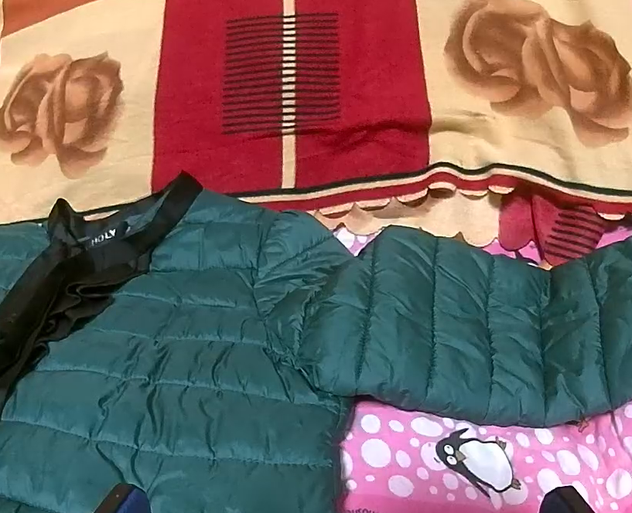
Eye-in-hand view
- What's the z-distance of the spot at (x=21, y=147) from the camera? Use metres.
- 0.491 m.
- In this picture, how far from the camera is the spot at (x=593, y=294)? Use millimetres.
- 315 mm.
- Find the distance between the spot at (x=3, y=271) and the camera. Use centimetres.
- 39.3 cm.
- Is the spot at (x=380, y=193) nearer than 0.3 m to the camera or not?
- No.
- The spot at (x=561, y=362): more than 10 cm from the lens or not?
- Yes.
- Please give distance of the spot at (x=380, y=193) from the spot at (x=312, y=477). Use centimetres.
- 29.2 cm.
